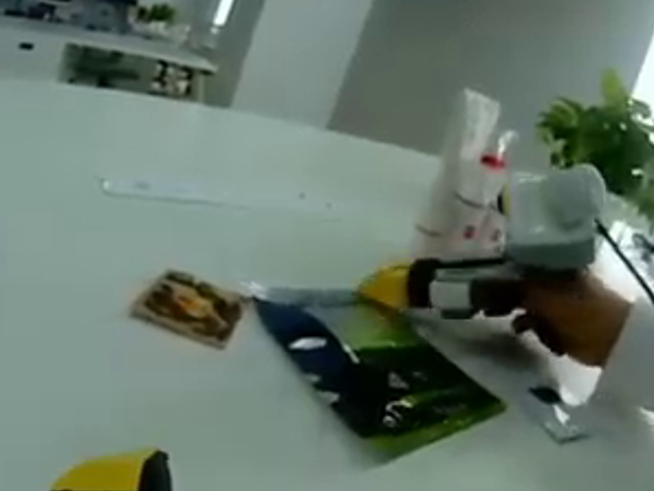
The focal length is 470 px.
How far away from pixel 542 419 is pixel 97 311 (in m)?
0.29

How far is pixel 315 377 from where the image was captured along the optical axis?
258 millimetres

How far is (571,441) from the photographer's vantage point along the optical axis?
0.849 ft

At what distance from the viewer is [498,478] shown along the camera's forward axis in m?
0.22

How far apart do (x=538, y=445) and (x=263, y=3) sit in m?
2.70

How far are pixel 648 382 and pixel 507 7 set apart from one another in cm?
298.1

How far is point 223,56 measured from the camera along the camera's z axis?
2.78 meters

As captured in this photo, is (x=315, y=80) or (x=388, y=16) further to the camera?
(x=388, y=16)

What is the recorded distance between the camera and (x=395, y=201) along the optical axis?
2.332ft

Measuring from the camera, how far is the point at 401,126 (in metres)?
3.31

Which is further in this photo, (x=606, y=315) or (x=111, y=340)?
(x=606, y=315)

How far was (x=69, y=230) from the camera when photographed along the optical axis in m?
0.33

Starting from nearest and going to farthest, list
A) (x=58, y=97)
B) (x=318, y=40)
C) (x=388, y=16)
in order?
(x=58, y=97)
(x=318, y=40)
(x=388, y=16)

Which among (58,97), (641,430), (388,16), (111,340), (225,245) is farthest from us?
(388,16)

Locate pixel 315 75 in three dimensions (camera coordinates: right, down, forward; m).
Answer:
(-0.095, -1.059, 2.817)

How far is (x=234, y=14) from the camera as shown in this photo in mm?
2716

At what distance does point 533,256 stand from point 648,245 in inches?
43.09

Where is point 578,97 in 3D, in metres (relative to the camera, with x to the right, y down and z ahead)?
(1.371, -0.836, 2.243)

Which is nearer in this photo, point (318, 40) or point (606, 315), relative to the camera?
point (606, 315)

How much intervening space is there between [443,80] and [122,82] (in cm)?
233.3

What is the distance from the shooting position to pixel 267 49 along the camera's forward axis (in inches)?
101.09

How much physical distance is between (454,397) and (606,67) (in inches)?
100.20

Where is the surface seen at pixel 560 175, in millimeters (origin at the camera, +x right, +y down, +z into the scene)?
(160, -49, 293)
